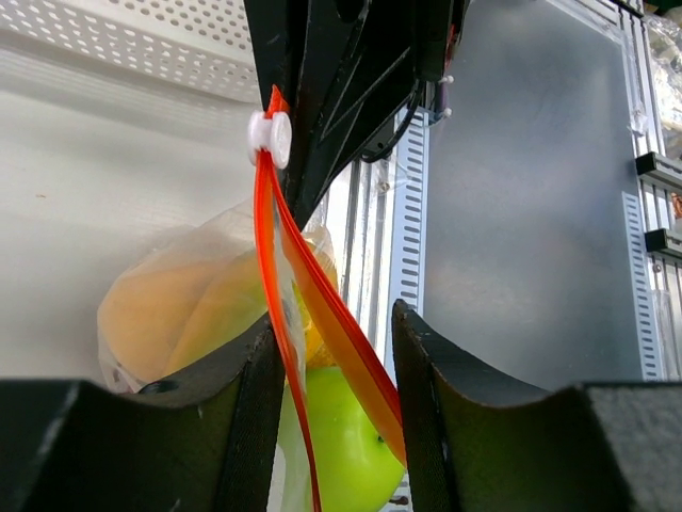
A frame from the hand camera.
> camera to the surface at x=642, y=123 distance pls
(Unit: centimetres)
66.1 cm
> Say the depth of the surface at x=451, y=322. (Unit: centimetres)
41.5 cm
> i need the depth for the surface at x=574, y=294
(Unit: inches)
19.8 in
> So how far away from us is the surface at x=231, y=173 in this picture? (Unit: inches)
14.0 in
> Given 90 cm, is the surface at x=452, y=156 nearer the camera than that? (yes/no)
yes
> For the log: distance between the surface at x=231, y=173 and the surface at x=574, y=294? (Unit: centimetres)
42.0 cm
